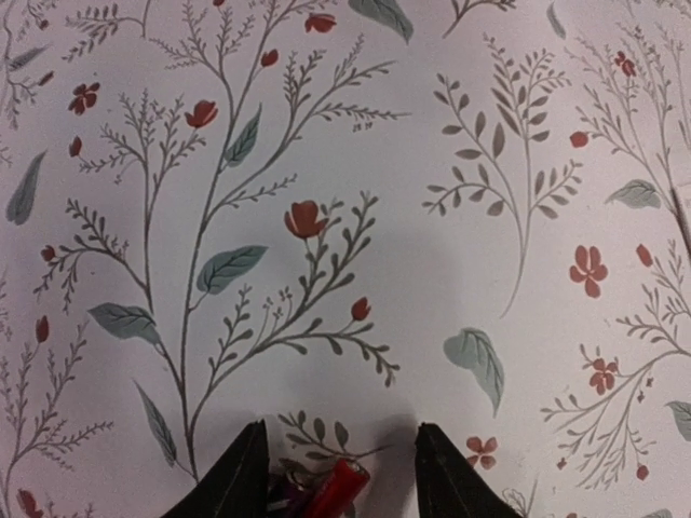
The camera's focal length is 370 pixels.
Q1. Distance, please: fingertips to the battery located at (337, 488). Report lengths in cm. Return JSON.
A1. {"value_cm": 1.5}

